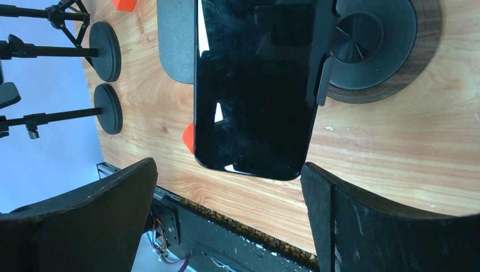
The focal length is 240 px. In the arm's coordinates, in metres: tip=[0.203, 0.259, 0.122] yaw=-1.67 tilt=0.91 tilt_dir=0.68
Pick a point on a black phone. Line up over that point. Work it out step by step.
Black phone: at (264, 39)
Going straight down, the gripper lands at: (227, 164)
Offset right in the picture ≈ 0.025 m
Offset up in the picture ≈ 0.070 m
Picture right, in the arm's axes = (cos(yaw), sin(yaw)) = (cos(-1.67), sin(-1.67)) = (-0.099, -0.995)
Picture up, in the arm's axes = (-sin(yaw), cos(yaw)) = (0.995, -0.099)
Move = offset right * picture right + offset up * picture up = 0.025 * (-0.099, -0.995) + 0.070 * (0.995, -0.099) = (0.067, -0.032) m
New position = tip + move = (0.203, 0.259) + (0.067, -0.032) = (0.270, 0.227) m
Length of the move = sqrt(0.067^2 + (-0.032)^2) = 0.074 m
Lined up to begin with (within 0.02 m)? 0.074 >= 0.02, so no
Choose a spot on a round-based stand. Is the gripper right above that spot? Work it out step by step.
Round-based stand: at (104, 41)
Going straight down, the gripper lands at: (227, 164)
Offset right in the picture ≈ -0.401 m
Offset up in the picture ≈ 0.105 m
Picture right, in the arm's axes = (cos(yaw), sin(yaw)) = (cos(-1.67), sin(-1.67)) = (-0.099, -0.995)
Picture up, in the arm's axes = (-sin(yaw), cos(yaw)) = (0.995, -0.099)
Move = offset right * picture right + offset up * picture up = -0.401 * (-0.099, -0.995) + 0.105 * (0.995, -0.099) = (0.144, 0.389) m
New position = tip + move = (0.203, 0.259) + (0.144, 0.389) = (0.347, 0.648) m
Length of the move = sqrt(0.144^2 + 0.389^2) = 0.415 m
Lined up (within 0.02 m)? 0.415 >= 0.02, so no
